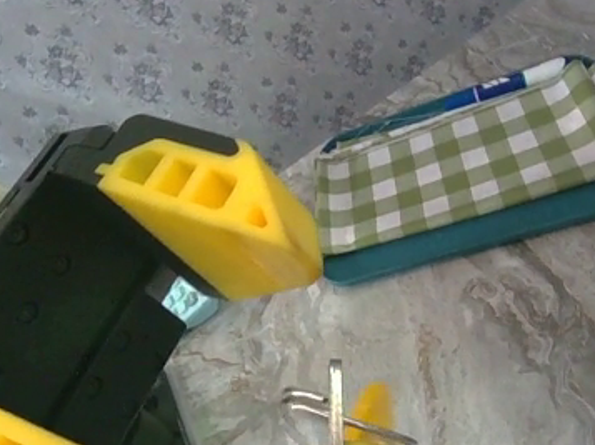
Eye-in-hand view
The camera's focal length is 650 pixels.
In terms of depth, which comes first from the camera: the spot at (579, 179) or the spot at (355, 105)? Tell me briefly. The spot at (579, 179).
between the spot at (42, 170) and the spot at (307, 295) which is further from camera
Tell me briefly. The spot at (307, 295) is further.
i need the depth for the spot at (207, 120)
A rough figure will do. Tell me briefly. It's 78 cm away.
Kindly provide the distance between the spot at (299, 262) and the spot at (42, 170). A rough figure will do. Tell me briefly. roughly 9 cm
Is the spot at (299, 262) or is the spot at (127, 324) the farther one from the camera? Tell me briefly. That would be the spot at (127, 324).
